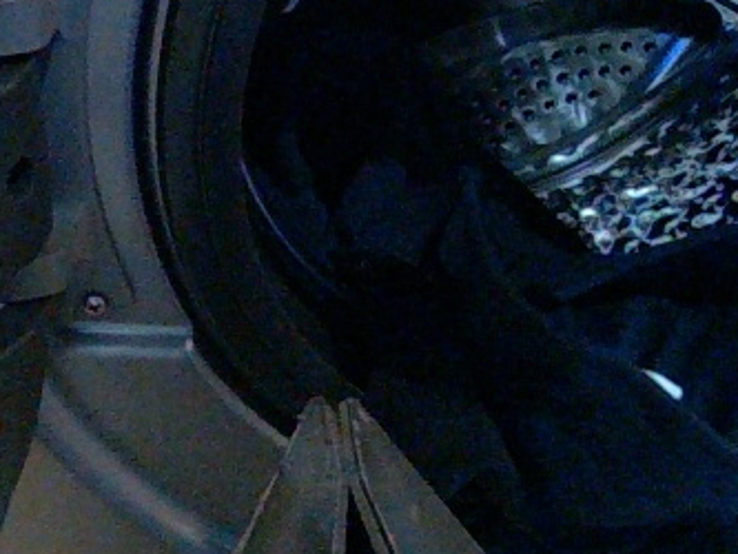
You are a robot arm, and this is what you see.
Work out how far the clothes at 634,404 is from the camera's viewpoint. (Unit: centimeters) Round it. 33
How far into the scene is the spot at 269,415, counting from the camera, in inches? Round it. 14
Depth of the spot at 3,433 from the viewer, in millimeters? 270
